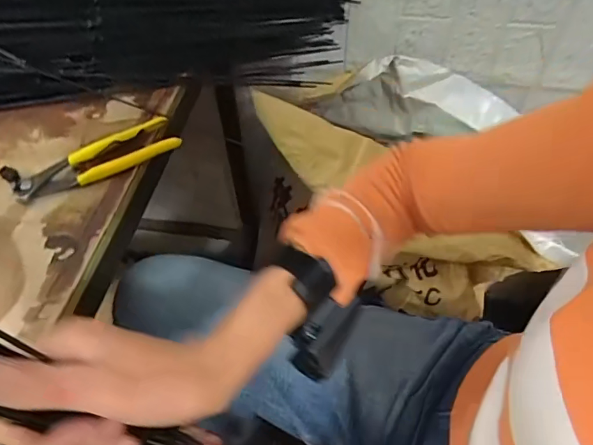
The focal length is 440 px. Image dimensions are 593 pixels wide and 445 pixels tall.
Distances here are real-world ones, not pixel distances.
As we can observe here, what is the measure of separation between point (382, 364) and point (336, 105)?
0.47 m

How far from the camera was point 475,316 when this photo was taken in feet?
2.19

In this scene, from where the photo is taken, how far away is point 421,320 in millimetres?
526

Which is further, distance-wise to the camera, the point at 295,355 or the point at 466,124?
the point at 466,124

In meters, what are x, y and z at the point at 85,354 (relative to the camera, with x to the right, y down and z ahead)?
(-0.104, 0.065, 0.217)

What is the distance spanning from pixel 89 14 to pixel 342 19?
13.83 inches

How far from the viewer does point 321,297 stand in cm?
31.6

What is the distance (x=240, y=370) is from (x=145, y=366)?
0.200ft

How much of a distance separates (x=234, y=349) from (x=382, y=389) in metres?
0.23

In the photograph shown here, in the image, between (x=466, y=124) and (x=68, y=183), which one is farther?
(x=466, y=124)

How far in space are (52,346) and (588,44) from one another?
2.565ft

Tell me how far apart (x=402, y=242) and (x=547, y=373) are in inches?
6.88

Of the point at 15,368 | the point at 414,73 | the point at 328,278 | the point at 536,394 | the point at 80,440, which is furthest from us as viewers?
the point at 414,73

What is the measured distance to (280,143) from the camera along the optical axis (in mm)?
562

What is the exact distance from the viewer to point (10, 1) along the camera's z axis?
0.62 metres

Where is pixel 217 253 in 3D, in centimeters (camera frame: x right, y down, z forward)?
(-20.8, 8.3, 116.9)

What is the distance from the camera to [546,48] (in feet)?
2.21

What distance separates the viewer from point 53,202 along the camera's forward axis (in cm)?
43.3

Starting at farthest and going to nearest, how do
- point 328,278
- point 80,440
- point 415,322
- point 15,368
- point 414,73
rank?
point 414,73 → point 415,322 → point 328,278 → point 80,440 → point 15,368

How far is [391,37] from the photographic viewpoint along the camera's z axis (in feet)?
2.31

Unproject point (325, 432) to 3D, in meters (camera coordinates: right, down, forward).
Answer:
(0.031, 0.222, 0.468)

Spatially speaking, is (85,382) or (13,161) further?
(13,161)

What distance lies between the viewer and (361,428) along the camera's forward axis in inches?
17.45
